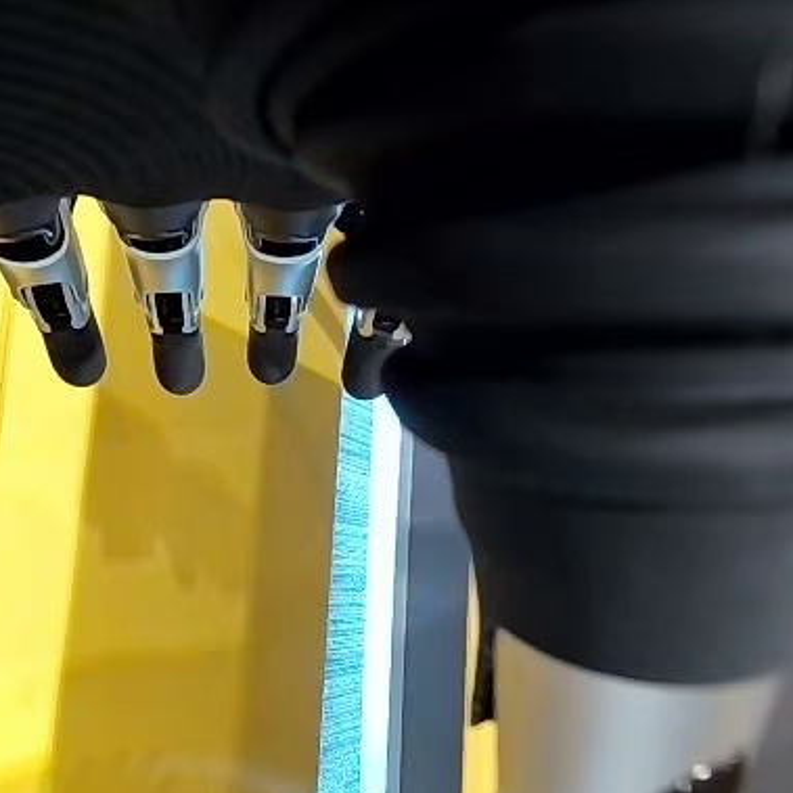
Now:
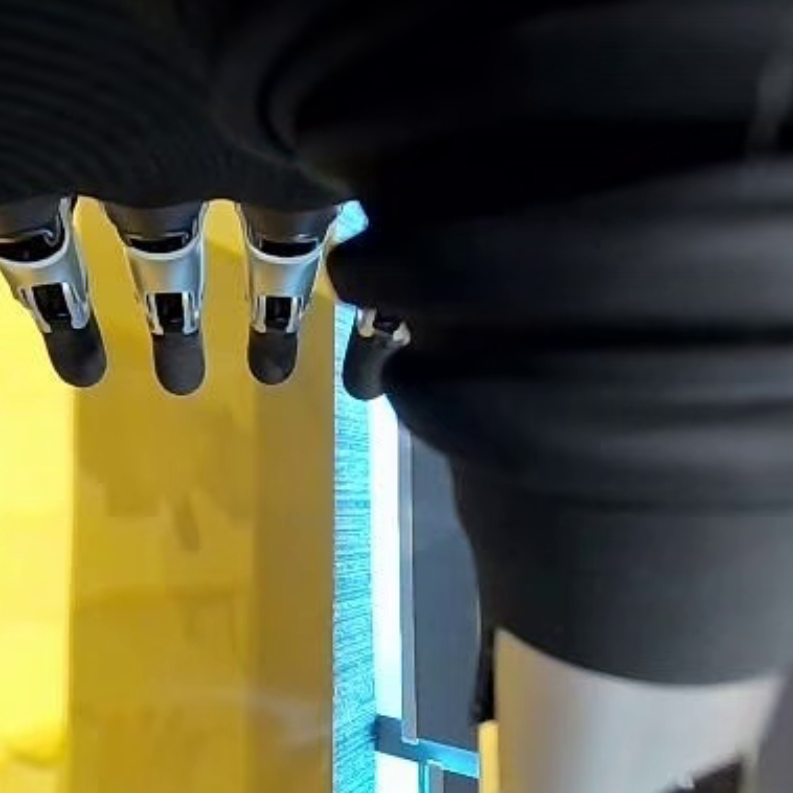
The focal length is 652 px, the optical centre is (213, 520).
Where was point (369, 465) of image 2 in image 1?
[365, 543]
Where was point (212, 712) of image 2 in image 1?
[195, 792]
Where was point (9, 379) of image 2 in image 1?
[25, 451]
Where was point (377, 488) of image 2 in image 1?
[372, 566]
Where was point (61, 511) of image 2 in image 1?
[63, 580]
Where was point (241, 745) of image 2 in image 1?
out of view
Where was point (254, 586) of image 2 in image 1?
[245, 663]
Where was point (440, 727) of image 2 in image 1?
out of view
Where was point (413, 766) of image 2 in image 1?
out of view
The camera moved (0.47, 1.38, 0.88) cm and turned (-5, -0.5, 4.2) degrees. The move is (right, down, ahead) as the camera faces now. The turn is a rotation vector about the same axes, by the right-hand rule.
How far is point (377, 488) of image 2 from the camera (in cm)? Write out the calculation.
Match in image 1: (372, 566)
Lens distortion: small
With the camera's turn undone = (372, 566) rotated by (5, 0.5, -4.2) degrees = (379, 497)
Shift in y = 497 - 488 = 9 px, too small to triangulate
Depth: about 103.8 cm
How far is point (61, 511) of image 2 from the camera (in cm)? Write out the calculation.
Match in image 1: (63, 580)
Lens distortion: small
With the camera's turn undone = (63, 580) rotated by (5, 0.5, -4.2) degrees = (72, 533)
Shift in y = 533 - 511 = 22 px
Pixels from centre = 533 - 520 = 13 px
Depth = (focal length * move down - pixels from centre * move ahead) / shift = (652 * 1.38 - 13 * 0.88) / 22 = (899.76 - 11.44) / 22 = 888.32 / 22 = 40.4 cm
